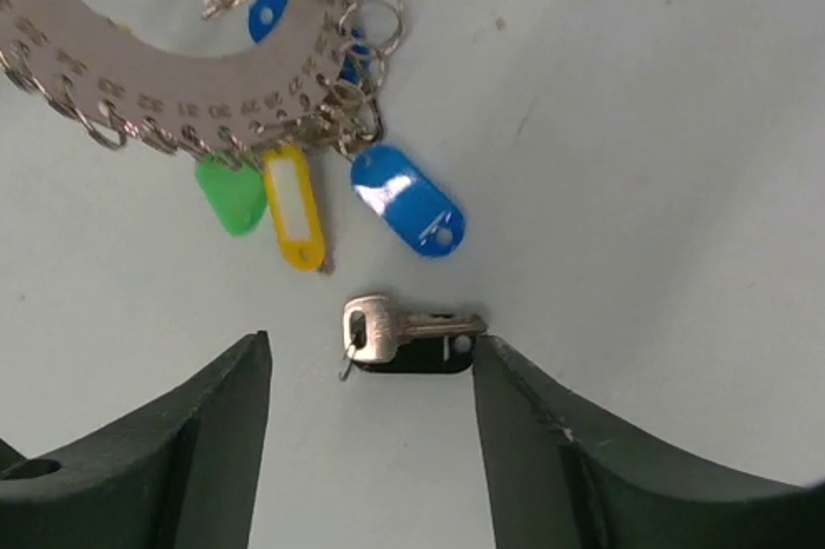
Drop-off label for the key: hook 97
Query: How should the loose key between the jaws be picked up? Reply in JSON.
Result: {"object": "key with black tag", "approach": "from above", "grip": "close the jaws gently on the key and tag together", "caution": "the key may slide off the tag, so lift slowly"}
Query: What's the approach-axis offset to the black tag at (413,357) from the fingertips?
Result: 0.050 m in the pointing direction.
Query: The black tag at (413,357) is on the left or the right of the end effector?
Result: right
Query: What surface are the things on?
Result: A plain, light grey surface
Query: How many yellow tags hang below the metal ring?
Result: There is one yellow tag hanging below the metal ring.
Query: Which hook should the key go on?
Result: Hook 97
